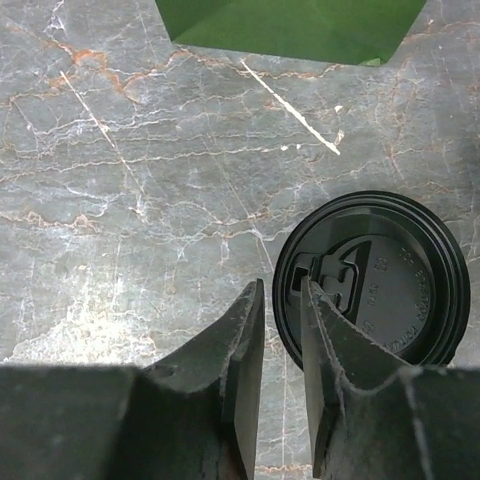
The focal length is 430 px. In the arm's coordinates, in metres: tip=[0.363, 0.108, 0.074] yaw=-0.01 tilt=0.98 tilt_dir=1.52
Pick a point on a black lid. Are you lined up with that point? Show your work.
Black lid: pixel (372, 247)
Going straight down, the gripper lands at: (276, 288)
Error right in the picture: about 0.044 m
Error up in the picture: about 0.018 m
Picture right, in the arm's axes = (cos(yaw), sin(yaw)) = (cos(-0.01), sin(-0.01)) = (1.000, -0.010)
Picture up, in the arm's axes = (-sin(yaw), cos(yaw)) = (0.010, 1.000)
Move = error right * picture right + error up * picture up = 0.044 * (1.000, -0.010) + 0.018 * (0.010, 1.000) = (0.044, 0.018) m
Target = tip + move = (0.363, 0.108) + (0.044, 0.018) = (0.407, 0.126) m
Length of the move = sqrt(0.044^2 + 0.018^2) = 0.048 m
Lined up (within 0.02 m)? 0.048 >= 0.02, so no
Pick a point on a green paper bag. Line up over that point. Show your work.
Green paper bag: pixel (325, 30)
Going straight down, the gripper lands at: (276, 288)
Error right in the picture: about 0.022 m
Error up in the picture: about 0.115 m
Picture right, in the arm's axes = (cos(yaw), sin(yaw)) = (cos(-0.01), sin(-0.01)) = (1.000, -0.010)
Picture up, in the arm's axes = (-sin(yaw), cos(yaw)) = (0.010, 1.000)
Move = error right * picture right + error up * picture up = 0.022 * (1.000, -0.010) + 0.115 * (0.010, 1.000) = (0.023, 0.115) m
Target = tip + move = (0.363, 0.108) + (0.023, 0.115) = (0.386, 0.223) m
Length of the move = sqrt(0.023^2 + 0.115^2) = 0.117 m
Lined up before moving (within 0.02 m)? 0.117 >= 0.02, so no
